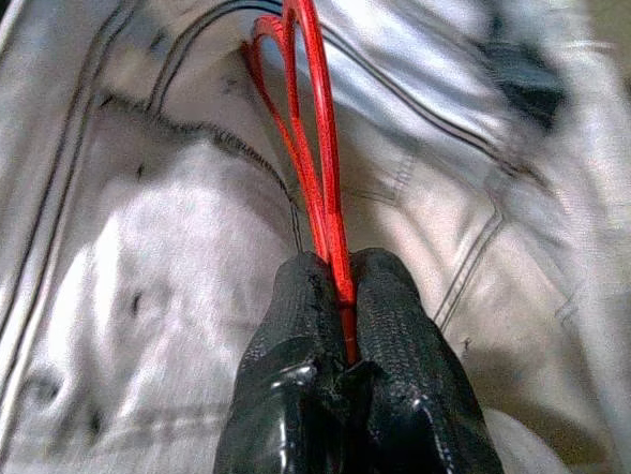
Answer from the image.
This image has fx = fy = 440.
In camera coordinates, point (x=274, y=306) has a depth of seven centimetres.
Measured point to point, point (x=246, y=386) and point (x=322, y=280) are two centimetres apart.
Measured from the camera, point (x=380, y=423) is six centimetres away.
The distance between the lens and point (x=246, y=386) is six centimetres.
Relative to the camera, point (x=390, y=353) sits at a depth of six centimetres.
